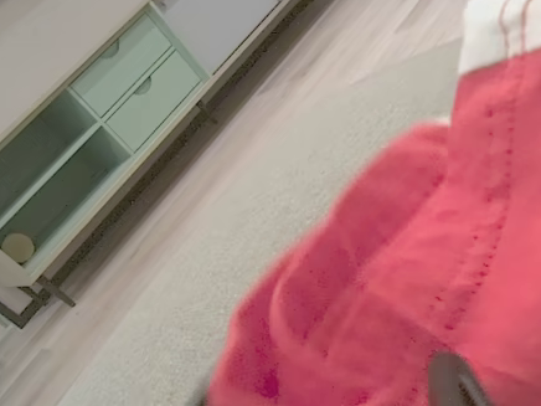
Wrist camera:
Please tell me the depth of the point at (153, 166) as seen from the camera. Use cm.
About 269.4 cm.
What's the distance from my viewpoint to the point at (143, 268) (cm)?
About 190.0 cm.
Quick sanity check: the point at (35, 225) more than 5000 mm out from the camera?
No.
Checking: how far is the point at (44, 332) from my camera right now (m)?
About 2.087 m.
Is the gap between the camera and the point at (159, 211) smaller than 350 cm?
Yes.
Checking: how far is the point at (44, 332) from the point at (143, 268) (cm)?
About 48.0 cm.
